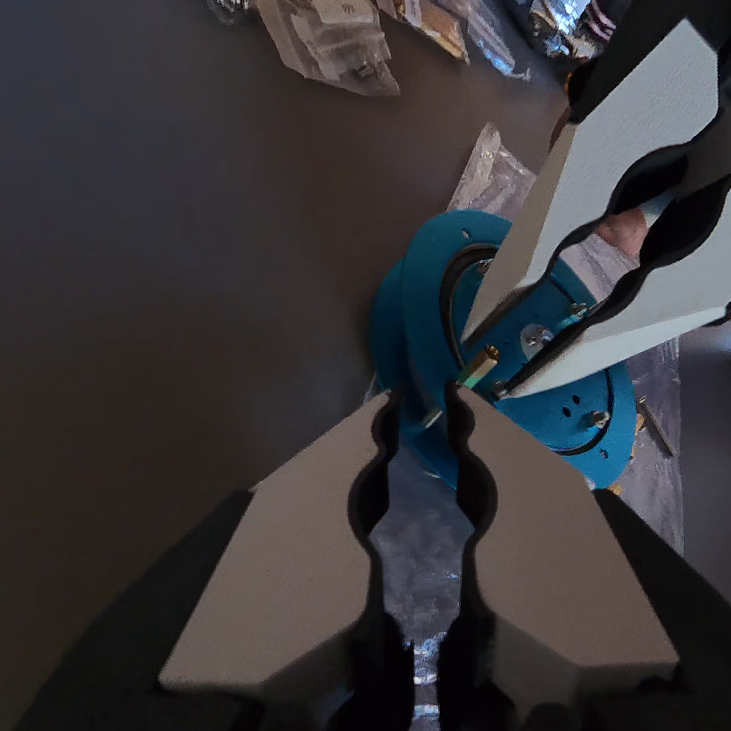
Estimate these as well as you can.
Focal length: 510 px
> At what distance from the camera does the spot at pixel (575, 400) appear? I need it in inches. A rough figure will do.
about 8 in
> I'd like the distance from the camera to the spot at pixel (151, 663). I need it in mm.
about 65 mm
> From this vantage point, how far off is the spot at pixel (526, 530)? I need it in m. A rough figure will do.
about 0.08 m
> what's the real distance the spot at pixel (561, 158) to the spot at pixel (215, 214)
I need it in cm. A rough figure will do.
about 11 cm
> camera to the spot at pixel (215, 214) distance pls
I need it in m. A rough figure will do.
about 0.18 m
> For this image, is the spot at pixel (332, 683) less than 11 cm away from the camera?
yes
